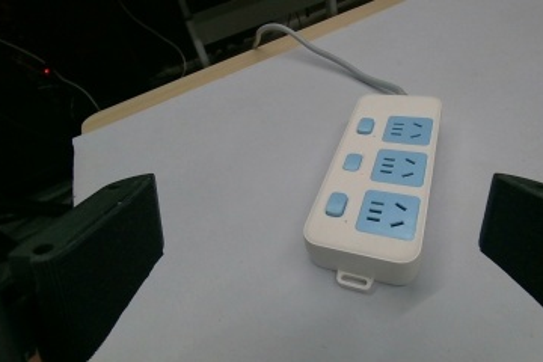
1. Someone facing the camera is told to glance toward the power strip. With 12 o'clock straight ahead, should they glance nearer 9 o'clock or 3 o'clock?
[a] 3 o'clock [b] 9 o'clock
b
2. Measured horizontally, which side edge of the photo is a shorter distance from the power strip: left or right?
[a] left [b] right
b
